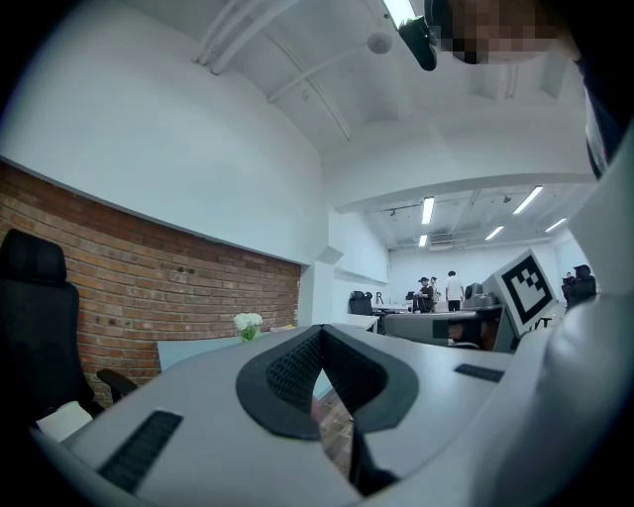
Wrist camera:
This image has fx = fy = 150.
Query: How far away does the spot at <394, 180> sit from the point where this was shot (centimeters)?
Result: About 140.4 centimeters.
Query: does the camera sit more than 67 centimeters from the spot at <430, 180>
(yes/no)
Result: yes
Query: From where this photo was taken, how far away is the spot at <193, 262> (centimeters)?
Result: Somewhere near 79.3 centimeters.
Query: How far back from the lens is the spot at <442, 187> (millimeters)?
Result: It's about 1196 millimeters away.
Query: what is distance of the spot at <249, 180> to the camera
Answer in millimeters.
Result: About 1050 millimeters.
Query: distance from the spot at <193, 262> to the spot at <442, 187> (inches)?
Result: I get 86.7 inches.
